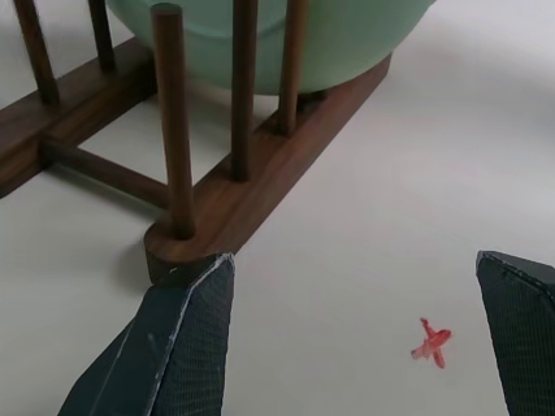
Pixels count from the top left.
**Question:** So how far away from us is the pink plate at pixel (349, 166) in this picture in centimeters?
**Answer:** not in frame

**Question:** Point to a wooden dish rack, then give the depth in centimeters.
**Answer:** (243, 193), 20.4 centimetres

